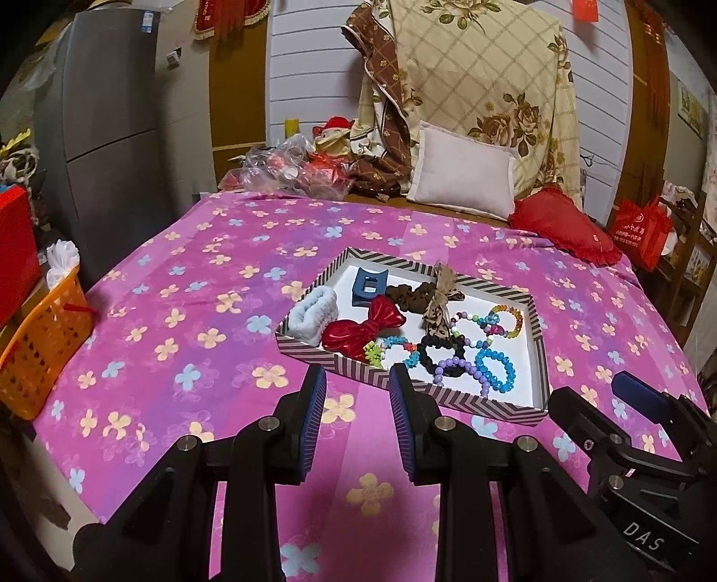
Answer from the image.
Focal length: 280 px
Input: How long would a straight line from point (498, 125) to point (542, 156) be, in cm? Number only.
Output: 21
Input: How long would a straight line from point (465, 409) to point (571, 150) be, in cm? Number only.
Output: 112
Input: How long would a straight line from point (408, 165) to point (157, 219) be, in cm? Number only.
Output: 123
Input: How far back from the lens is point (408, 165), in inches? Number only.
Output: 36
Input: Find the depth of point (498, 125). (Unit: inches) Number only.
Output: 33
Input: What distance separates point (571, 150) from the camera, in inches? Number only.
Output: 29
